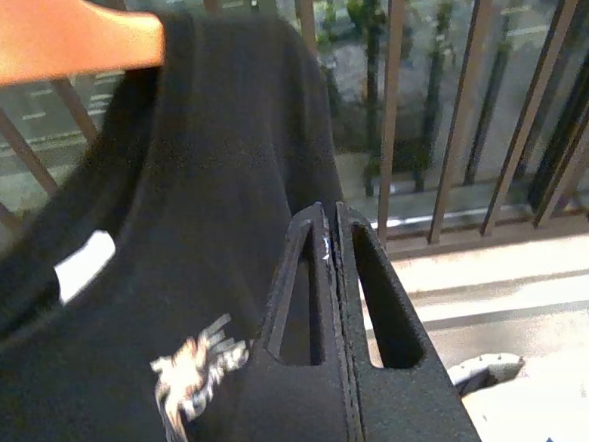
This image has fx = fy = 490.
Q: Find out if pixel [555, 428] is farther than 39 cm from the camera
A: yes
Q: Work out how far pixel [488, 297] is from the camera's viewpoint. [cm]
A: 119.1 cm
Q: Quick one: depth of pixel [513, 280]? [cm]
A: 119.0 cm
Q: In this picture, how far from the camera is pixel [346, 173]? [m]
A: 0.991 m
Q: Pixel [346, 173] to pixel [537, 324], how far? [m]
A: 0.776 m
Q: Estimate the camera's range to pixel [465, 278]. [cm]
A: 119.7 cm
